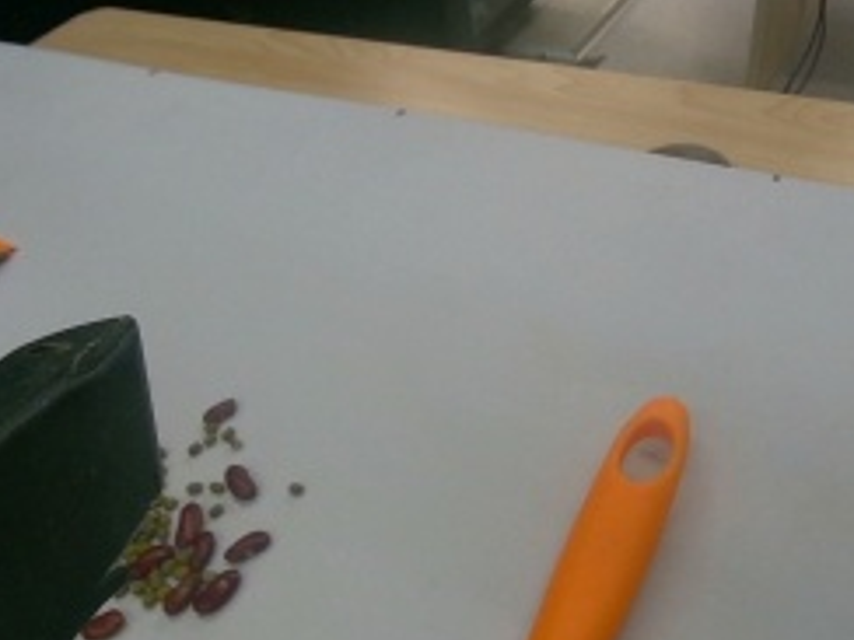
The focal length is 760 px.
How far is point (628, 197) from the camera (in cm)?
34.5
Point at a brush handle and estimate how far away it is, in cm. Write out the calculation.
Location: (600, 571)
Opposite edges: (556, 567), (639, 594)
Size in the image = √((639 − 556)² + (594 − 567)²) = 87 px
Physical size ≈ 2.4 cm
Distance from the camera = focal length × physical size ÷ size in the image = 760 × 2.4 ÷ 87 = 21.0 cm
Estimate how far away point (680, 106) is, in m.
0.414
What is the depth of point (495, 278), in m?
0.321
